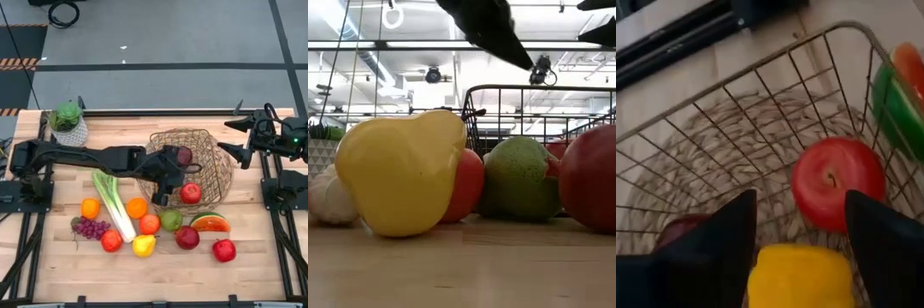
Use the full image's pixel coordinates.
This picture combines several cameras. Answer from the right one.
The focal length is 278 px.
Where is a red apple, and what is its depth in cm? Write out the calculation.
Location: (837, 181)
Edges: (801, 212), (872, 150)
Size in pixels = √((872 − 801)² + (212 − 150)²) = 94 px
Real size ≈ 7.7 cm
Depth = focal length × real size ÷ size in pixels = 278 × 7.7 ÷ 94 = 22.8 cm
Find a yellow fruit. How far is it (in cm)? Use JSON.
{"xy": [799, 275], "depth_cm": 20.7}
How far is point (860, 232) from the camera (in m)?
0.091
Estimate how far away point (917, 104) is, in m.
0.161
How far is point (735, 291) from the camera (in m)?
0.074
